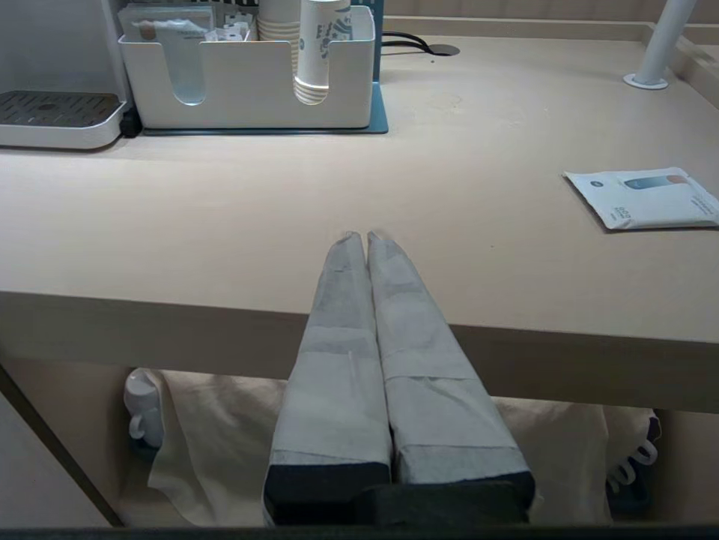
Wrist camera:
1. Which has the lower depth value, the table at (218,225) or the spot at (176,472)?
the table at (218,225)
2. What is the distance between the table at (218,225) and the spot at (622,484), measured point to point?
28 inches
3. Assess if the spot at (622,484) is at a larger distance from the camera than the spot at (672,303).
yep
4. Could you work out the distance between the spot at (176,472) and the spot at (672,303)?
27 inches
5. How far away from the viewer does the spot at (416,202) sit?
19 inches
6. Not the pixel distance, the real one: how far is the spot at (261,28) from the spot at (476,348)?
17 inches
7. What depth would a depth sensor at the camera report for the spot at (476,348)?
15 inches
